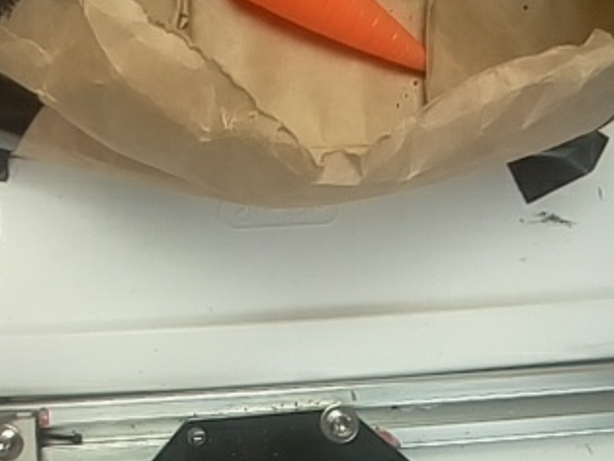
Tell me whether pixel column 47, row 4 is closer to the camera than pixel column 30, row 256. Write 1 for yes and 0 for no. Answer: 1
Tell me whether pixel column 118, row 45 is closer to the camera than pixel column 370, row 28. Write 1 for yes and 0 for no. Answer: 1
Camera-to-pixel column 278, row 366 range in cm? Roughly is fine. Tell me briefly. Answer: About 29 cm.
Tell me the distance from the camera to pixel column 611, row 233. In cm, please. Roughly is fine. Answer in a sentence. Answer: It's about 30 cm away.
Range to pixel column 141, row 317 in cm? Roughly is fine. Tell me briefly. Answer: 29 cm.
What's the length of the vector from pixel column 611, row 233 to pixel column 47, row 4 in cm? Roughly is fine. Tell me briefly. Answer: Looks like 25 cm.
